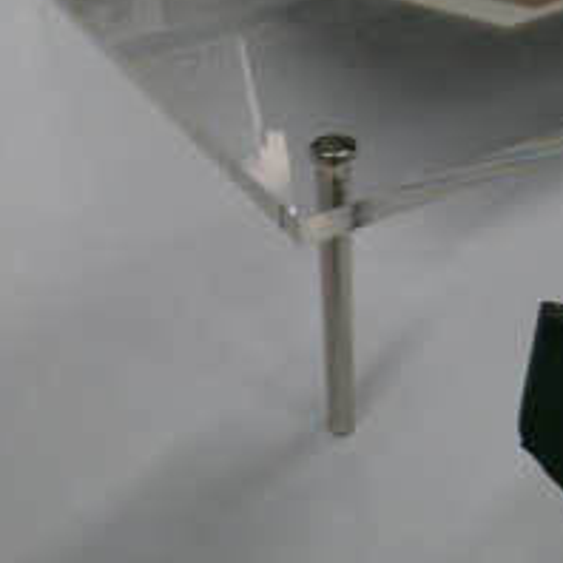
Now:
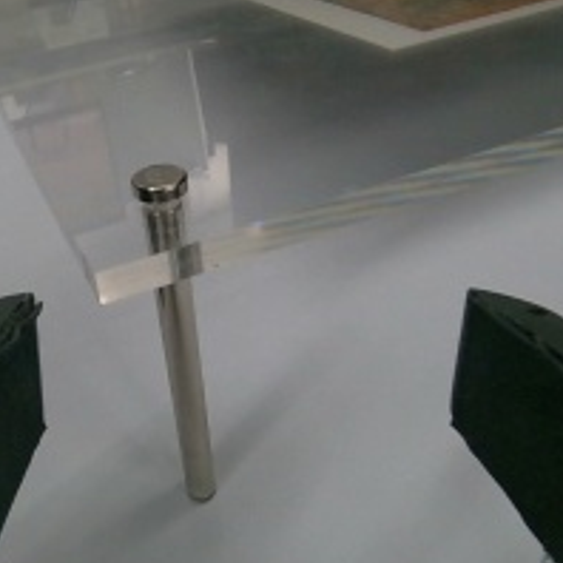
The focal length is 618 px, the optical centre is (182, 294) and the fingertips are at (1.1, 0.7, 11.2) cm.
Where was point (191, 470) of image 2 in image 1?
[335, 406]
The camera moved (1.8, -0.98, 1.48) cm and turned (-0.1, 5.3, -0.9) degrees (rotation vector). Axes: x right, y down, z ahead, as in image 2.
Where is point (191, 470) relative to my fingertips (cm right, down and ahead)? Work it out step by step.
Same point in image 1: (335, 406)
Lens distortion: small
Without the rotation = (335, 406) rotated by (0.1, -5.3, 0.9) degrees = (274, 405)
Parallax in x = 274 - 191 = 83 px
Pixels from centre = 274 - 182 = 92 px
Depth = (focal length × move right - pixels from centre × move ahead) / parallax = (618 × 1.8 - 92 × 1.48) / 83 = (1112.4 - 136.16) / 83 = 976.24 / 83 = 11.8 cm
Right of the camera = (x - centre x) × depth / focal length = (191 - 182) × 11.8 / 618 = 0.2 cm
Down from the camera = (y - centre y) × depth / focal length = (470 - 294) × 11.8 / 618 = 3.4 cm
Offset = (right, down, depth) - fingertips = (0.2, 3.4, 11.8) - (1.1, 0.7, 11.2) = (-0.9, 2.7, 0.6) cm
Would the fingertips close on that exact spot? no
